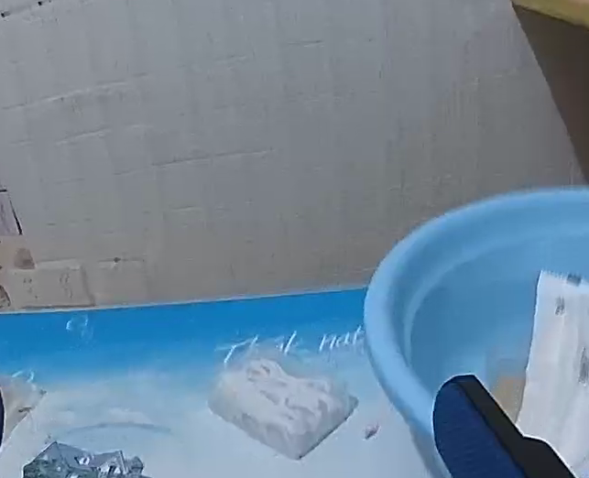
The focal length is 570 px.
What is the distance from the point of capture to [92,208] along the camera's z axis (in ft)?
3.094

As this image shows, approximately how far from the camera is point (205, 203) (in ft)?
3.039

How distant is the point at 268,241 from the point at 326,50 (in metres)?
0.334

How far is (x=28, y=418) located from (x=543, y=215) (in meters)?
0.378

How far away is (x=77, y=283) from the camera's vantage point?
40.16 inches

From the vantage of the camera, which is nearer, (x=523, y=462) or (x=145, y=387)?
(x=523, y=462)

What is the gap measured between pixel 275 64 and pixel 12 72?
44.9 cm

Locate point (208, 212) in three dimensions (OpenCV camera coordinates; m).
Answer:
(-0.144, -0.044, 0.933)

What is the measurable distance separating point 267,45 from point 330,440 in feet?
2.100

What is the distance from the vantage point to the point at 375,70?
2.660 feet

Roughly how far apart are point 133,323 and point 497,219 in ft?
0.990

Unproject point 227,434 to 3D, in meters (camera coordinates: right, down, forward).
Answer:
(-0.038, 0.119, 0.325)

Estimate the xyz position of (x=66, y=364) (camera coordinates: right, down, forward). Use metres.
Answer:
(-0.178, 0.102, 0.409)

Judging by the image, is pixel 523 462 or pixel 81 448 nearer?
pixel 523 462

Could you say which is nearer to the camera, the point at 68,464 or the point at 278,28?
the point at 68,464

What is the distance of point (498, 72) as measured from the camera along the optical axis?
79.9cm

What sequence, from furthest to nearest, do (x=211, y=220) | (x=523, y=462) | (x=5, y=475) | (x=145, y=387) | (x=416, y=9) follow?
(x=211, y=220) > (x=416, y=9) > (x=145, y=387) > (x=5, y=475) > (x=523, y=462)

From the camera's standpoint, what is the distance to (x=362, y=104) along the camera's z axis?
836 mm

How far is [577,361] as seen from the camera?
0.268 meters

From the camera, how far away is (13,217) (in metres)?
0.964

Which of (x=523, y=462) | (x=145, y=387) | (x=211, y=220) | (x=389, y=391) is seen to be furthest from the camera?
(x=211, y=220)

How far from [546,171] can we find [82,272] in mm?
854

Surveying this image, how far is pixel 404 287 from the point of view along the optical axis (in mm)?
288
